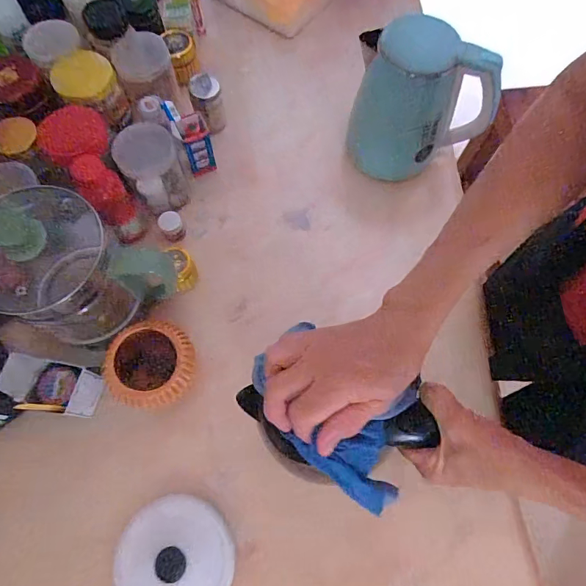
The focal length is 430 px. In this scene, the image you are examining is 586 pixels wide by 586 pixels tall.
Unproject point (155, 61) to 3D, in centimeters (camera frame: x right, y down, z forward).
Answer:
(-21.9, -36.8, 67.6)

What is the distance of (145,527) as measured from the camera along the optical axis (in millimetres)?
513

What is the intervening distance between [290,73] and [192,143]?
1.011 feet

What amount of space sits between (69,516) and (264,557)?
258 millimetres

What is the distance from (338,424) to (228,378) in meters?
0.326

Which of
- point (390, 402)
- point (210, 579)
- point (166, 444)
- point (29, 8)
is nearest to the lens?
point (390, 402)

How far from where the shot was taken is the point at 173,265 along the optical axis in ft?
1.925

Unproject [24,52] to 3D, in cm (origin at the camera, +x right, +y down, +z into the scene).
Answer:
(-39.3, -35.2, 62.3)

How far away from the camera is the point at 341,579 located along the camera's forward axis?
52.6 centimetres

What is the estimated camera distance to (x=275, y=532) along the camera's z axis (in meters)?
0.537

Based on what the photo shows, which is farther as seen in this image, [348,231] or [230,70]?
[230,70]

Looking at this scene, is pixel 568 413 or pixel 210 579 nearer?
pixel 568 413

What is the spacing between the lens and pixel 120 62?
656 mm

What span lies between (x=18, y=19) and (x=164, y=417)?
0.623 metres

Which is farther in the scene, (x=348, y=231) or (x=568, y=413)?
(x=348, y=231)

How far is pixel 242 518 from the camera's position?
0.544 meters

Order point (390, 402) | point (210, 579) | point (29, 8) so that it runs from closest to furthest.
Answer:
point (390, 402) < point (210, 579) < point (29, 8)

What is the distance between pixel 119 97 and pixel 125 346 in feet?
1.175

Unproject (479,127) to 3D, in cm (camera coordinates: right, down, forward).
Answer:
(27.1, -24.0, 61.6)

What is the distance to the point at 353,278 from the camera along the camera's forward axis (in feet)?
2.203

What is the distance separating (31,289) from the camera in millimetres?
573

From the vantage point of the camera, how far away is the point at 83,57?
1.992 feet

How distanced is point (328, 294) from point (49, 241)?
0.399 m
